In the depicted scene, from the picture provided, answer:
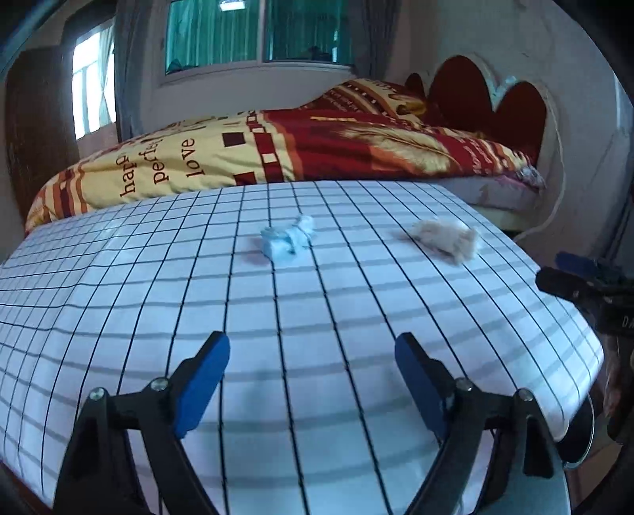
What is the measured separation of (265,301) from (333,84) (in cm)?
198.2

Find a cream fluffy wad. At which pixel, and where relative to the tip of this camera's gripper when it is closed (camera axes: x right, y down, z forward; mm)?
(445,237), offset (167, -75, 135)

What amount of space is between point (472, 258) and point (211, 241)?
32.7 cm

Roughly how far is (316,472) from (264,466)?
31 mm

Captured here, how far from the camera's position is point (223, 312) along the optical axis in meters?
0.205

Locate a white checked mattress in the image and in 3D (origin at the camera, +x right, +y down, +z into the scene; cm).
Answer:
[317,317], at (0.6, 4.0, 20.5)

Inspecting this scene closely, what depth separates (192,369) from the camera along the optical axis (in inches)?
3.18

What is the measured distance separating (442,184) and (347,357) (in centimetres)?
60.1

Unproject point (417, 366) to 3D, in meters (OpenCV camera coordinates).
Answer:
(0.043, 0.039, 0.086)

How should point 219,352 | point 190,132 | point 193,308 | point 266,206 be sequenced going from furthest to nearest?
point 190,132 → point 266,206 → point 193,308 → point 219,352

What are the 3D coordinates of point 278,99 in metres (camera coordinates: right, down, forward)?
(-0.245, -1.300, 1.510)

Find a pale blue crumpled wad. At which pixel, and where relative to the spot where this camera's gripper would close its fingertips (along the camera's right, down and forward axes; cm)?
[289,238], offset (-2.2, -6.7, 12.1)

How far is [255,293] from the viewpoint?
0.740ft

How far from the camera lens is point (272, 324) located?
0.198 meters

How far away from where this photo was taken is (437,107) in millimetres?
1115

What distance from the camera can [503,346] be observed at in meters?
0.167

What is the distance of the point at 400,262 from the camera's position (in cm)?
26.6

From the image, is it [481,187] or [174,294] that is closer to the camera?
[174,294]

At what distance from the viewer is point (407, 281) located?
242mm

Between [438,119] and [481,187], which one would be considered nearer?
[481,187]
